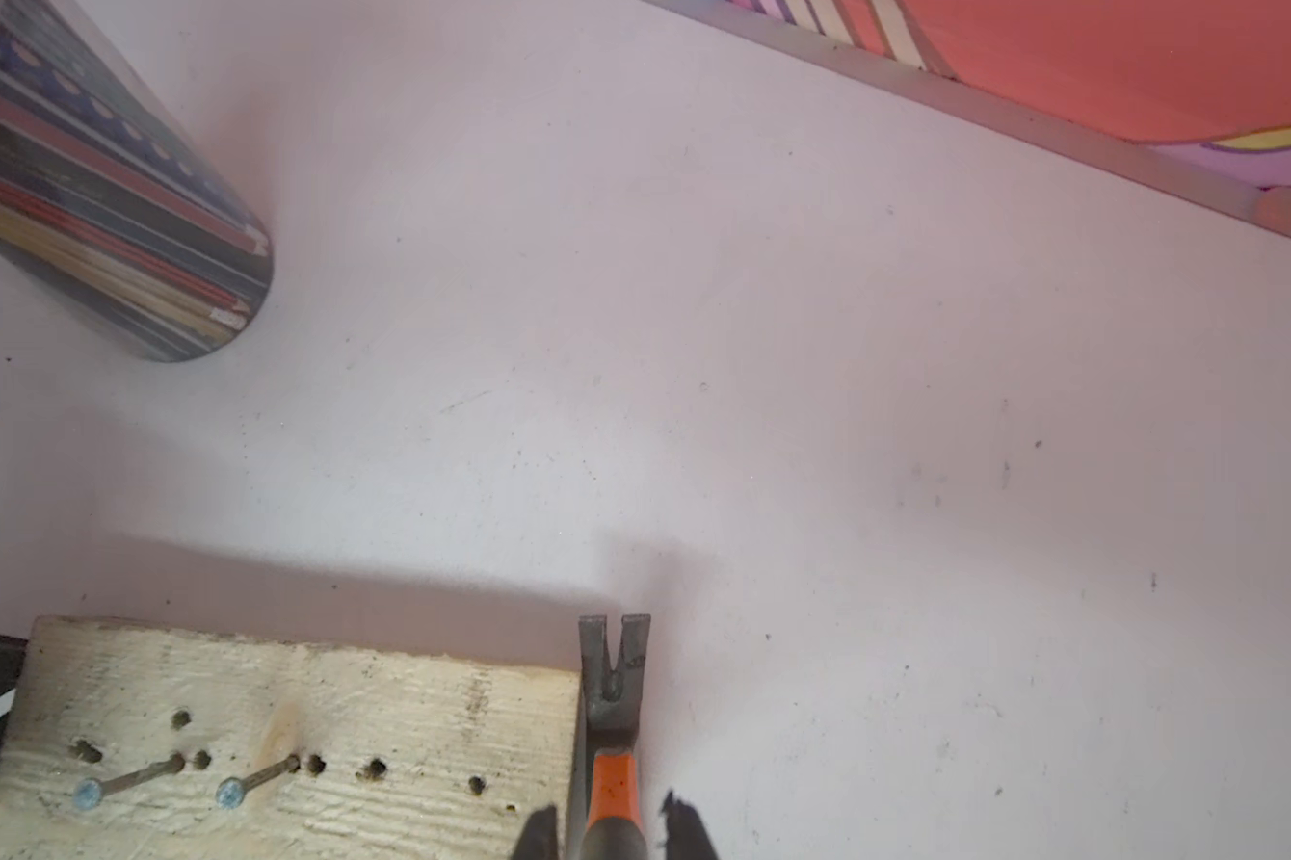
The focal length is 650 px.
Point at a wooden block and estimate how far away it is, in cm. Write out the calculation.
Pixel: (396, 842)
Edges: (6, 740), (565, 801)
Size in pixels = sqrt((565 - 6)^2 + (801 - 740)^2) = 562 px
Actual size ≈ 19.7 cm
Distance = focal length * actual size / size in pixels = 650 * 19.7 / 562 = 22.8 cm
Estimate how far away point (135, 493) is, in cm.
28.6
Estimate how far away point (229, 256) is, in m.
0.277
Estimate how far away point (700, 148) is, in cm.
32.8
